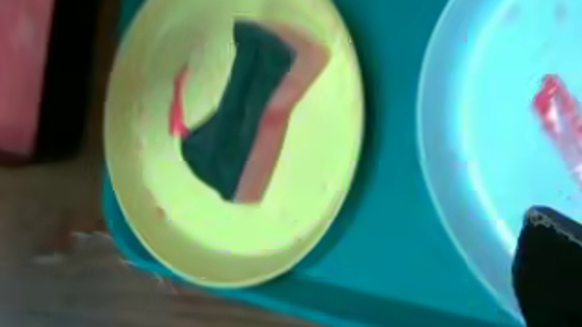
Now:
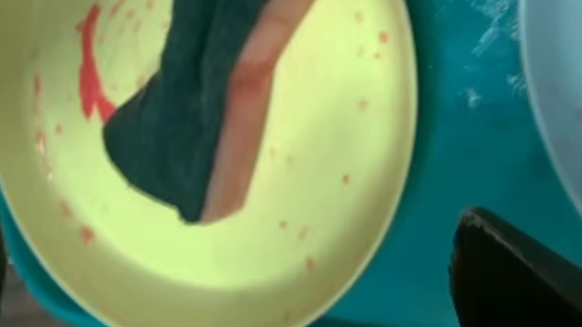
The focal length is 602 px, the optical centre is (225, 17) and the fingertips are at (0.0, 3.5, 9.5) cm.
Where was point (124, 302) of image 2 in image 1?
[178, 253]
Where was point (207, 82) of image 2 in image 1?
[247, 118]
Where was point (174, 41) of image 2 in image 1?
[229, 91]
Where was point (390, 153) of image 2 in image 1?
[348, 173]
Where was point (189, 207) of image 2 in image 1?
[227, 193]
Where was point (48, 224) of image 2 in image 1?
[137, 203]
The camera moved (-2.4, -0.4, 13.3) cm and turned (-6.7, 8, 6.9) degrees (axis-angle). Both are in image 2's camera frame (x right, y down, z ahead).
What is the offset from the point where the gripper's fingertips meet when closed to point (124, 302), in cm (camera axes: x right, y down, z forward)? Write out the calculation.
Same point in image 1: (178, 253)
Lens distortion: small
Without the rotation = (178, 253) rotated by (6.7, -8, -6.9) degrees = (120, 187)
Parallax in y = 187 − 302 = -115 px
Pixels from centre = 187 − 17 = 170 px
Depth = (focal length × move down − pixels from centre × move ahead) / parallax = (602 × (-0.4) − 170 × 13.3) / (-115) = (-240.8 − 2261) / (-115) = -2501.8 / (-115) = 21.8 cm
Right of the camera = (x − centre x) × depth / focal length = (124 − 225) × 21.8 / 602 = -3.7 cm
Down from the camera = (y − centre y) × depth / focal length = (302 − 17) × 21.8 / 602 = 10.3 cm
Offset = (right, down, depth) − fingertips = (-3.7, 10.3, 21.8) − (0.0, 3.5, 9.5) = (-3.7, 6.8, 12.3) cm
Between the fingers? no
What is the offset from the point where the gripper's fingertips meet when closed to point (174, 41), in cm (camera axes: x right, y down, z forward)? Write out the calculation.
Same point in image 1: (229, 91)
Lens distortion: small
Without the rotation = (229, 91) rotated by (6.7, -8, -6.9) degrees = (150, 25)
Parallax in x = 150 − 174 = -24 px
Pixels from centre = 150 − 225 = -75 px
Depth = (focal length × move right − pixels from centre × move ahead) / parallax = (602 × (-2.4) − (-75) × 13.3) / (-24) = (-1444.8 − (-997.5)) / (-24) = -447.3 / (-24) = 18.6 cm
Right of the camera = (x − centre x) × depth / focal length = (174 − 225) × 18.6 / 602 = -1.6 cm
Down from the camera = (y − centre y) × depth / focal length = (41 − 17) × 18.6 / 602 = 0.7 cm
Offset = (right, down, depth) − fingertips = (-1.6, 0.7, 18.6) − (0.0, 3.5, 9.5) = (-1.6, -2.8, 9.1) cm
Between the fingers? no
